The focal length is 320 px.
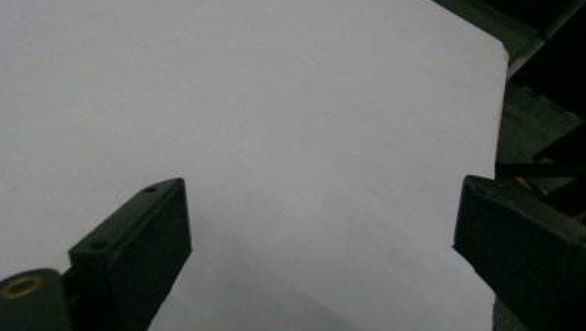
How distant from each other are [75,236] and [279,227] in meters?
0.080

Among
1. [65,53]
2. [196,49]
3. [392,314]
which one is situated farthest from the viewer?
[196,49]

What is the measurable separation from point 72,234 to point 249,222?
0.223ft

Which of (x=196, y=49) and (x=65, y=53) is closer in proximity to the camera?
(x=65, y=53)

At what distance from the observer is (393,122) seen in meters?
0.226

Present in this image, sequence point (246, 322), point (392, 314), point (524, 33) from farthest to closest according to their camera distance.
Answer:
point (524, 33) > point (392, 314) > point (246, 322)

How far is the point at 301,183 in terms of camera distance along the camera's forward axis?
0.168m

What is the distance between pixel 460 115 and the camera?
0.851 feet

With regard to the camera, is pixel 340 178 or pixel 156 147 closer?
pixel 156 147

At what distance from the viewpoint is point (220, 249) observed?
13.3 cm

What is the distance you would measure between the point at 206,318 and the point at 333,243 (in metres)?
0.065

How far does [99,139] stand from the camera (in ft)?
0.474

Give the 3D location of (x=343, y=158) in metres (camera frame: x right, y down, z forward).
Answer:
(0.030, -0.004, 0.189)

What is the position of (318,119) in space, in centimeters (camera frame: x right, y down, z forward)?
(1.6, -2.9, 20.1)

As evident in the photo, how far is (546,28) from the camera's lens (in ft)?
4.515

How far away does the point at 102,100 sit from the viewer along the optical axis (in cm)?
15.7

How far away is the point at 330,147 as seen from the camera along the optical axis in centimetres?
19.0

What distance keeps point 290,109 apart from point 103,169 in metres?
0.107

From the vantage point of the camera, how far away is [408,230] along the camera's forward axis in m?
0.173

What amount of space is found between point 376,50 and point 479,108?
4.03 inches

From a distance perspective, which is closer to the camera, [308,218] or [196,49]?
[308,218]

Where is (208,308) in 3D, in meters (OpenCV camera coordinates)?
(-0.032, 0.054, 0.119)

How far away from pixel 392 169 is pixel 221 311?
0.421ft
